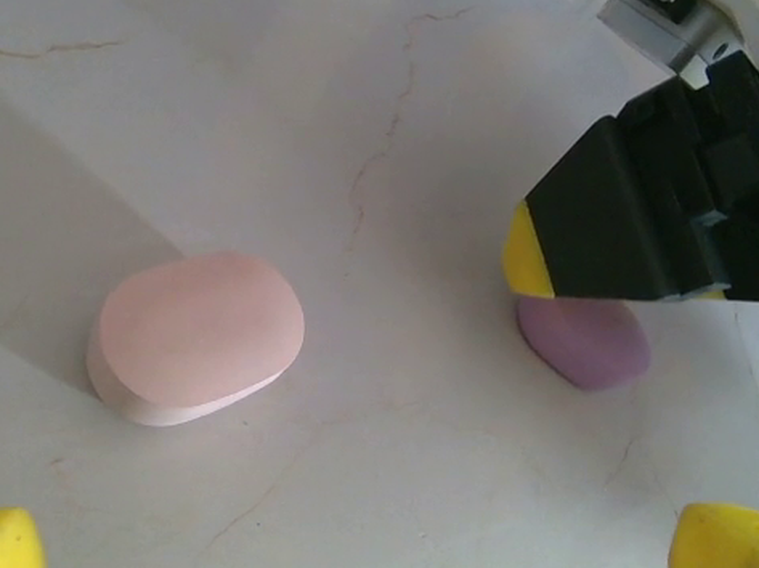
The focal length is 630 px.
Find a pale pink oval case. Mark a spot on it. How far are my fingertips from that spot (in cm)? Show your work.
Where the fingertips would meet: pixel (354, 538), depth ~ 9.4 cm
Pale pink oval case: pixel (194, 332), depth ~ 16.2 cm
Ahead = object depth - fingertip depth = 16.2 - 9.4 = 6.8 cm
Right of the fingertips ~ -4.0 cm
Down from the fingertips ~ -2.7 cm
Distance = sqrt(ahead**2 + right**2 + down**2) = sqrt(6.8**2 + (-4.0)**2 + (-2.7)**2) = 8.3 cm
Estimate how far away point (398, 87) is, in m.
0.303
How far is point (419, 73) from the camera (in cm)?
31.7
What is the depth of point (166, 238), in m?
0.200
